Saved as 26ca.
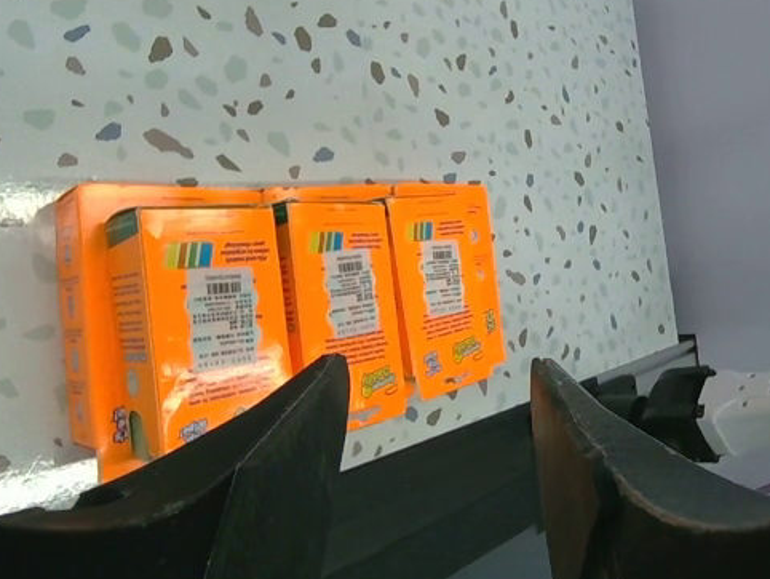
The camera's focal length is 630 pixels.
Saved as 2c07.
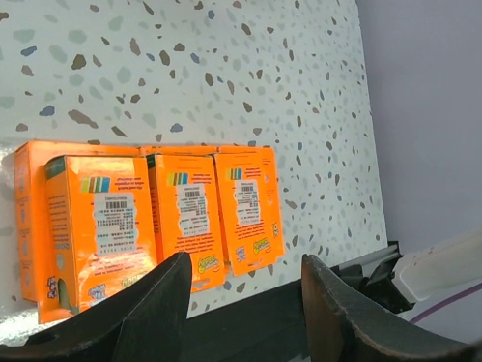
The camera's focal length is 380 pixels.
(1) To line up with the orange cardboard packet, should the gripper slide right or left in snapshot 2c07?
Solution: left
